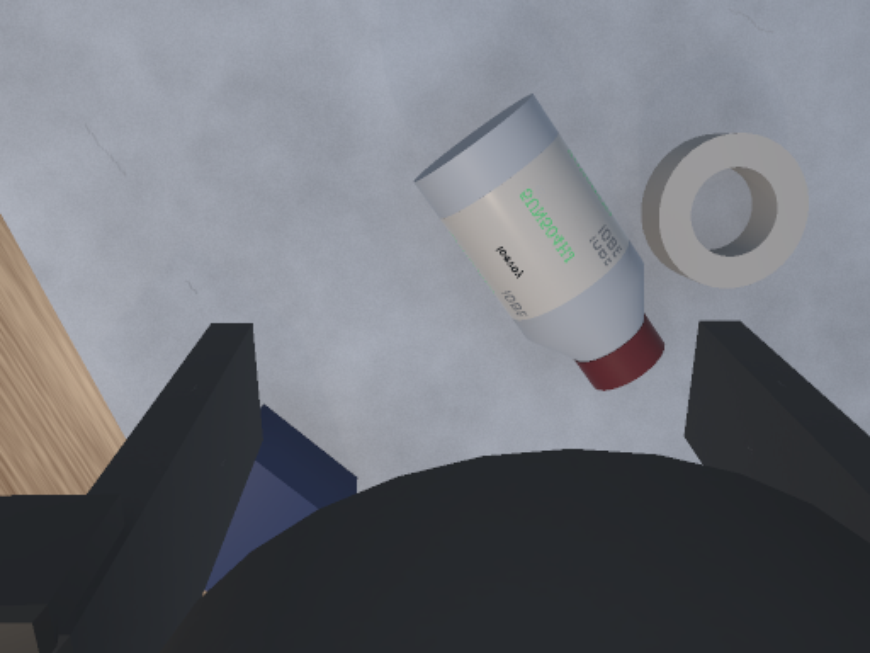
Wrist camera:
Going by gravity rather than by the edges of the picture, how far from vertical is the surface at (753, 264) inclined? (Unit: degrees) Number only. 90
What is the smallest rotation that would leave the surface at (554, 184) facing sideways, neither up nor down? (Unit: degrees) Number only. 63
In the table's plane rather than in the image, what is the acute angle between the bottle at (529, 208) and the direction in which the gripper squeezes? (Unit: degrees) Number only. 54
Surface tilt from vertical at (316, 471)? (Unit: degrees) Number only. 0
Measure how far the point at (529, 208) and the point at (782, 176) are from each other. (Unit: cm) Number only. 10.2
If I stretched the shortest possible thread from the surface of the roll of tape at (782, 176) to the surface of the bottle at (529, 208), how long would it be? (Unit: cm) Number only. 1.2
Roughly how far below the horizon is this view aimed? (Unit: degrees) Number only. 76
